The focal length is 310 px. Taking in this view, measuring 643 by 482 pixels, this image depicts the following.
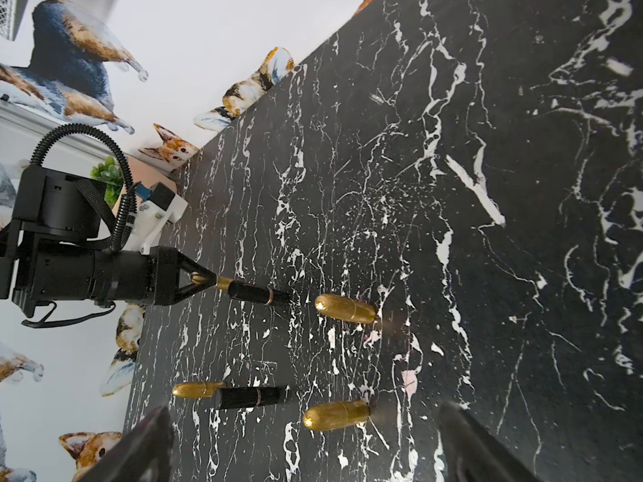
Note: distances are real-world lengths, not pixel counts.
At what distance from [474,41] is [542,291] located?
22.8 centimetres

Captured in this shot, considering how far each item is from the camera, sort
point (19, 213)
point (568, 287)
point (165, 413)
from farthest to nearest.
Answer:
point (19, 213) → point (568, 287) → point (165, 413)

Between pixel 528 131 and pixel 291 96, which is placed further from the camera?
pixel 291 96

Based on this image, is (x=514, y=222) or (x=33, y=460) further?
(x=33, y=460)

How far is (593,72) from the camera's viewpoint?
234mm

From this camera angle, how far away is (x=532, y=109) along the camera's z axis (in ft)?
0.84

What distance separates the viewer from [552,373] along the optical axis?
20.7cm

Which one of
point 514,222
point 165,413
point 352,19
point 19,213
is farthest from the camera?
point 352,19

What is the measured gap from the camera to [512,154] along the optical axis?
0.26 meters

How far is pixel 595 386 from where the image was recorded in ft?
0.63

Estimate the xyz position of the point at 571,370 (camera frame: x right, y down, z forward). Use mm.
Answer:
(158, 76, 201)

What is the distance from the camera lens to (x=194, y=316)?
22.19 inches

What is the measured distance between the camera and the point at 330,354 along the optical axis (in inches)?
13.04

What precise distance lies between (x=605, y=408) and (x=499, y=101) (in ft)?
0.73

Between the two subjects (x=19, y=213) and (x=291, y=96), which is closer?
(x=19, y=213)

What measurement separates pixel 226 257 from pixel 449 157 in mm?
385

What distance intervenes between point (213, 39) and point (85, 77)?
31.1 cm

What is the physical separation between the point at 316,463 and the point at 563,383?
0.757 feet

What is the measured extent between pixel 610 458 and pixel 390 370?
143mm

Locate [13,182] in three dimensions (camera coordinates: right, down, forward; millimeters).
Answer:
(-757, -134, 719)

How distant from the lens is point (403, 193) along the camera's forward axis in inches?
12.53

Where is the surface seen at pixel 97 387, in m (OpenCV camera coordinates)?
(-0.515, 0.315, 0.678)

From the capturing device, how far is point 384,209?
1.083ft
